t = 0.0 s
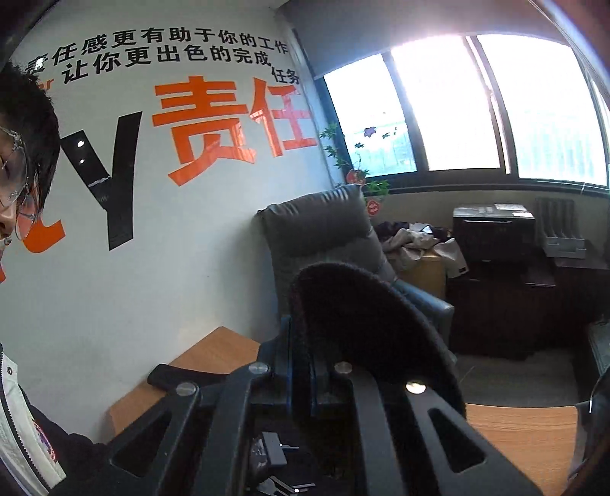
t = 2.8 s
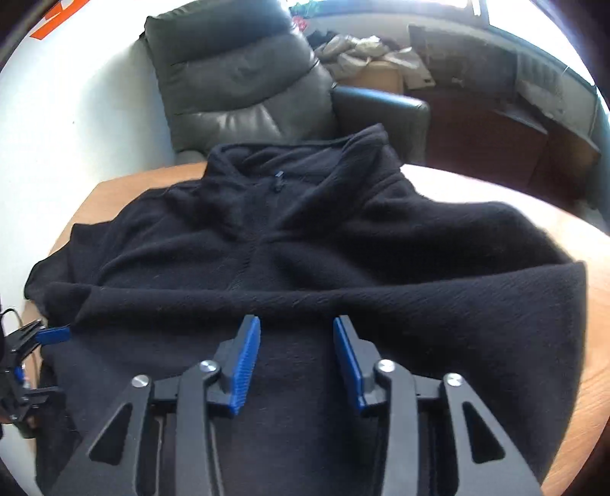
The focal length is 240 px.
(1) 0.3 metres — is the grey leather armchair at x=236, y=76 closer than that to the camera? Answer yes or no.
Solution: No
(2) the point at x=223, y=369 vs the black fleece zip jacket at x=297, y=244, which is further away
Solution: black fleece zip jacket at x=297, y=244
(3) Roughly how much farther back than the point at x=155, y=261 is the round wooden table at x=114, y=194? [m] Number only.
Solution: 0.19
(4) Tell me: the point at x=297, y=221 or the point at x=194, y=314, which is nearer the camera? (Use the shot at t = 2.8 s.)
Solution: point at x=194, y=314
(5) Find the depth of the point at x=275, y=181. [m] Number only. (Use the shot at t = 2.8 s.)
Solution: 0.22
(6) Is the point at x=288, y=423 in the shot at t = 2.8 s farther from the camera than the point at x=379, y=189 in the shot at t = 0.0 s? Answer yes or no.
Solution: No
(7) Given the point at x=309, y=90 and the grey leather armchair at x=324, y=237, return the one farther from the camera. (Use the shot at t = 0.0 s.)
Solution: point at x=309, y=90
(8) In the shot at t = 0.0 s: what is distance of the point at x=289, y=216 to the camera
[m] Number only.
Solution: 1.02
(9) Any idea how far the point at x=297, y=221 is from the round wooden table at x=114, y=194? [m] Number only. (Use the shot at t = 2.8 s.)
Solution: 0.45
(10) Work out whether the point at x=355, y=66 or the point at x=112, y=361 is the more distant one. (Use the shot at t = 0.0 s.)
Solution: point at x=355, y=66
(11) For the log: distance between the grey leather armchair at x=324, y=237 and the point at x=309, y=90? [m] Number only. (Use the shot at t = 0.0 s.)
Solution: 1.27
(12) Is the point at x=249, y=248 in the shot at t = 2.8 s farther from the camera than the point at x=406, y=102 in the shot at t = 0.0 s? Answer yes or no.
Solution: No
